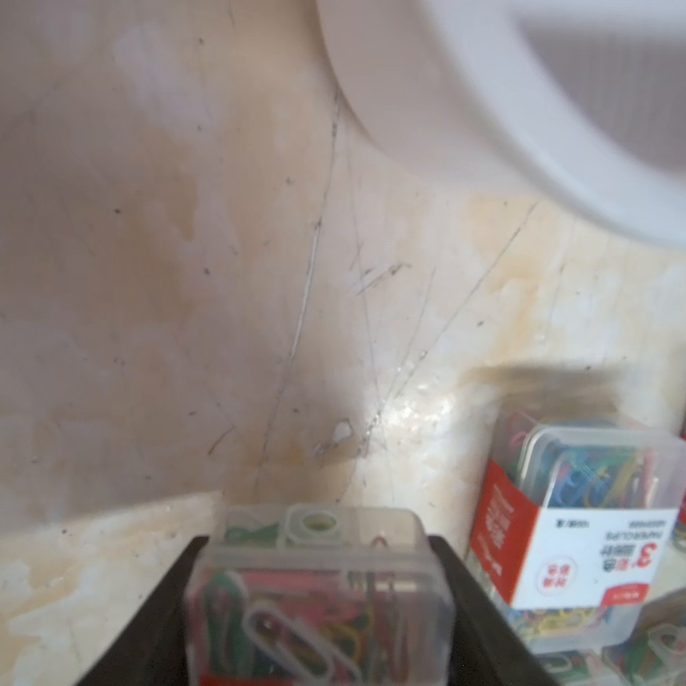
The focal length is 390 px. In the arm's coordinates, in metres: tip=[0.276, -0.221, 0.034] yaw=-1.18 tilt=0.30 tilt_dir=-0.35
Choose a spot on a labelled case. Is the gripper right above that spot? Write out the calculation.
Labelled case: pixel (608, 463)
Spot straight below the gripper: (299, 492)
Gap right in the picture ≈ 0.084 m
Gap up in the picture ≈ 0.013 m
Picture right, in the arm's axes = (cos(yaw), sin(yaw)) = (cos(-1.18), sin(-1.18)) = (0.381, -0.925)
Picture up, in the arm's axes = (-sin(yaw), cos(yaw)) = (0.925, 0.381)
Move = gap right × picture right + gap up × picture up = 0.084 × (0.381, -0.925) + 0.013 × (0.925, 0.381) = (0.044, -0.073) m
New position = tip + move = (0.276, -0.221) + (0.044, -0.073) = (0.320, -0.294) m
Distance to move = √(0.044² + (-0.073)²) = 0.085 m
Lined up (within 0.02 m)? 0.085 ≥ 0.02, so no
